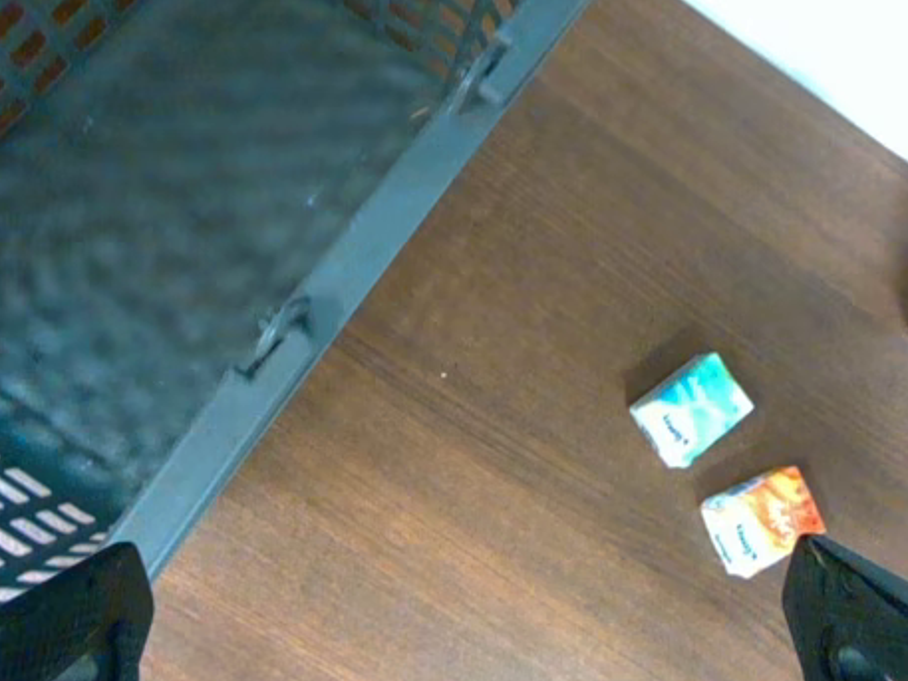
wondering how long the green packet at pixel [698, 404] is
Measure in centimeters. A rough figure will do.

8cm end to end.

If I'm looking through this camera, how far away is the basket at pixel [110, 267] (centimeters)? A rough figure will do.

I'd estimate 41cm.

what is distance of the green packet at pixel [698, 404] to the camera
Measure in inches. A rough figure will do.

Maybe 18in.

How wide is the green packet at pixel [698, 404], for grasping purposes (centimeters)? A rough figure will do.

Approximately 5cm.

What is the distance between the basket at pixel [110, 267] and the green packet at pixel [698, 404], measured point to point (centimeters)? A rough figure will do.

About 41cm apart.

